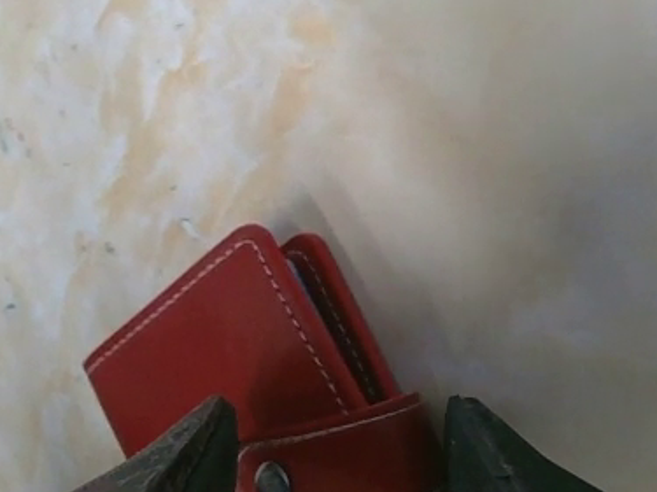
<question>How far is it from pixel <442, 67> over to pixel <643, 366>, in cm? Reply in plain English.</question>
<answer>approx 6.6 centimetres</answer>
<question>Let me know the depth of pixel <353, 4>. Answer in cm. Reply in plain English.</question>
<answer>Somewhere near 15.6 centimetres.</answer>
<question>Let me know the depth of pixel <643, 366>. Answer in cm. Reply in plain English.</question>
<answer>Maybe 12.9 centimetres.</answer>
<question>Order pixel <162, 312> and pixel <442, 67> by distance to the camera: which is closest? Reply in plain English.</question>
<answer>That would be pixel <442, 67>.</answer>
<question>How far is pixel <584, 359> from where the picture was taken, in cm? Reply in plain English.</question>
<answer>That's 13.5 centimetres.</answer>
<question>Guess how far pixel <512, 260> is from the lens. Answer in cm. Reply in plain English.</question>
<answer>Depth: 14.1 centimetres.</answer>
